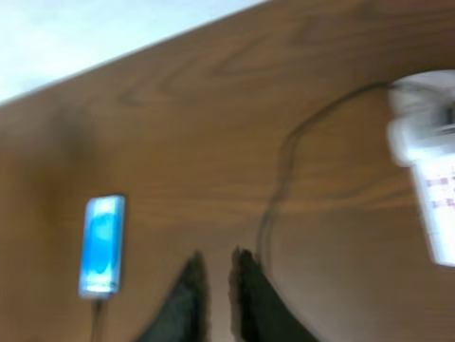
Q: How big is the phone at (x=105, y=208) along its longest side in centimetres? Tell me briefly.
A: 16.9 cm, roughly.
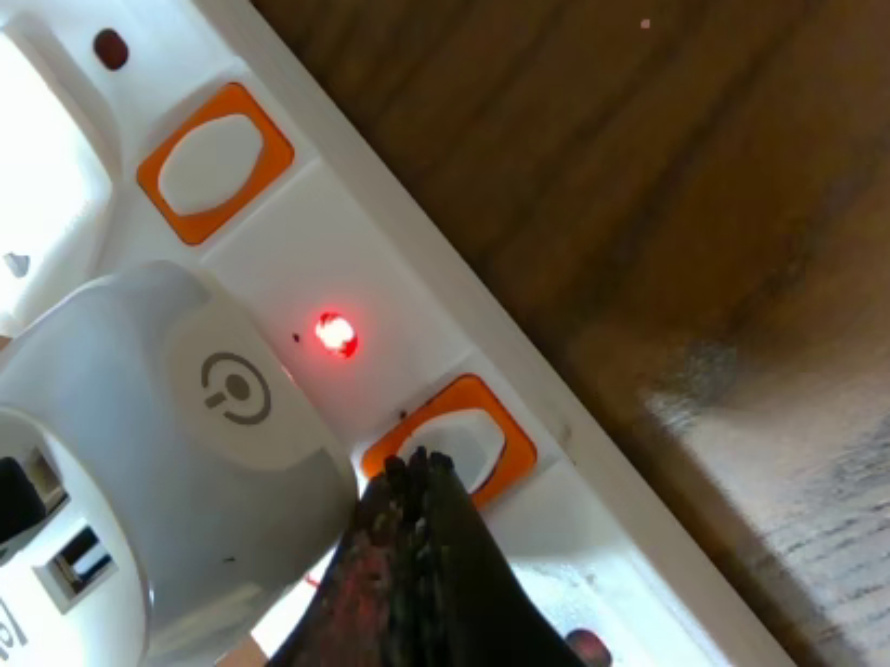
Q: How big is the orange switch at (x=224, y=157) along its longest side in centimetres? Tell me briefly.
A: 2.2 cm, roughly.
